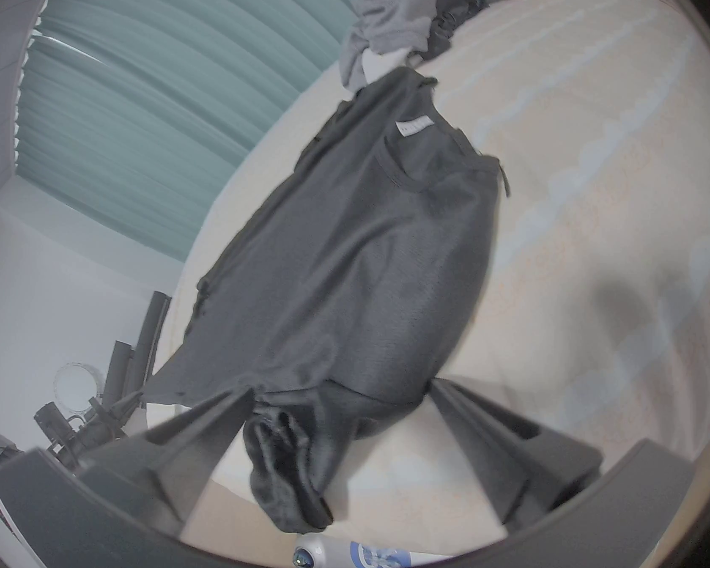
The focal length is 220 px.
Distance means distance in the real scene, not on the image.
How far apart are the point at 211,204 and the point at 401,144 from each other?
6.771ft

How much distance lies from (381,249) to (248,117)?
1660 millimetres

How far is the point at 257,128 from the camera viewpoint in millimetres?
1224

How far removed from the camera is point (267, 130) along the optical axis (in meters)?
1.254

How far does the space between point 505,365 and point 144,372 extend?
2518mm

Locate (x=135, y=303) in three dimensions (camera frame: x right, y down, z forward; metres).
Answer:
(-2.214, 0.223, 1.585)

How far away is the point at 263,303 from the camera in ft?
0.726

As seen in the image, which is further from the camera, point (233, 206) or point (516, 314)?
point (233, 206)

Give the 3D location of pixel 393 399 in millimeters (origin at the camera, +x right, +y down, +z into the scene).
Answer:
(20, 57, 103)

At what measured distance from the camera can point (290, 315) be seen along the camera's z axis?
0.594 ft

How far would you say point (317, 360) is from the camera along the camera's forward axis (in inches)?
5.60

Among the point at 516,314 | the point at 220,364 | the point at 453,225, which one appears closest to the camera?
the point at 516,314

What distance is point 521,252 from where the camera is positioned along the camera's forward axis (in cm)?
9.1

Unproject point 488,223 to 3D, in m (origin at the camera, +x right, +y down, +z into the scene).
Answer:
(0.072, -0.031, 0.106)

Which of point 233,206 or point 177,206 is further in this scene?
point 177,206

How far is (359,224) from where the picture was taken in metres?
0.165

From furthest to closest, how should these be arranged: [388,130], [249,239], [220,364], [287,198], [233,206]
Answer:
[233,206], [249,239], [287,198], [220,364], [388,130]

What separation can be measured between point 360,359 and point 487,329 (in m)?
0.068

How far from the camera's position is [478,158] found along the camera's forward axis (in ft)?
0.393

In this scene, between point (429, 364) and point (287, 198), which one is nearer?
point (429, 364)

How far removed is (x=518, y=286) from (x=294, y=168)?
340mm

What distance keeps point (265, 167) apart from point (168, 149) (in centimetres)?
148.6

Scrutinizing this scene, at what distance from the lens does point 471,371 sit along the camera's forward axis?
0.089m
